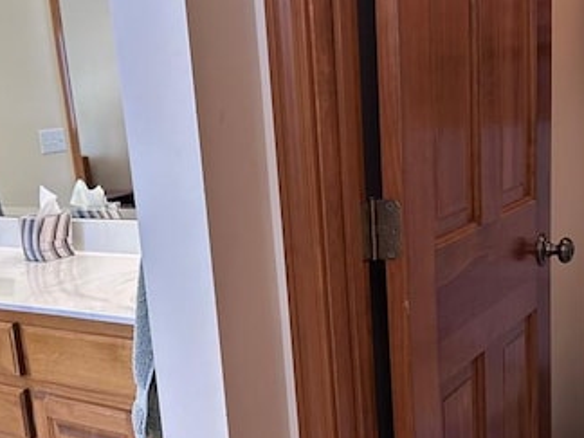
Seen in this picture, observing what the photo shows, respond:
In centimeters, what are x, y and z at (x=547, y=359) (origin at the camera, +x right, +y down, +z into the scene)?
(55, 30, 174)

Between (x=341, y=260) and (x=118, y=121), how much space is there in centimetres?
135

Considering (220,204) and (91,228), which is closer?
(220,204)

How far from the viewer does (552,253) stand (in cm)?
164

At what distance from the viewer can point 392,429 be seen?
126cm

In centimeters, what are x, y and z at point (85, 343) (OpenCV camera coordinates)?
(-43, 26, 162)

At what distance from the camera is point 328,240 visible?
1088 millimetres

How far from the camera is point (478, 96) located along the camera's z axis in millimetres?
1352

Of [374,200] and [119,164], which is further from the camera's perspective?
[119,164]

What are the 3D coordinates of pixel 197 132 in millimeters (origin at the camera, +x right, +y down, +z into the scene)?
(-114, -103, 968)

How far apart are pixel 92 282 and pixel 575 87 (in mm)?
1304

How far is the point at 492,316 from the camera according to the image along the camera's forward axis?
1.45 m

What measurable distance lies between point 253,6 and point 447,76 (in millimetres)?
356

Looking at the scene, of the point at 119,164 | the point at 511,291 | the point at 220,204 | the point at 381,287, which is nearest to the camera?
the point at 220,204

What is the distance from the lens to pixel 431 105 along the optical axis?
1.20 metres

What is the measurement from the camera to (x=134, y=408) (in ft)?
4.68

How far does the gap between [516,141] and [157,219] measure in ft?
2.58

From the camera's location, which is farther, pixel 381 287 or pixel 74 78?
pixel 74 78

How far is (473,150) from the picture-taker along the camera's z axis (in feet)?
4.44

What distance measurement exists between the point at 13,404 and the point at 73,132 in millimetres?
916

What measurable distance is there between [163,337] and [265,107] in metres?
0.34

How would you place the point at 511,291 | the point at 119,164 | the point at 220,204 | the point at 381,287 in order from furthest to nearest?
the point at 119,164 → the point at 511,291 → the point at 381,287 → the point at 220,204

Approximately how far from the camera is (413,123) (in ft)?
3.76
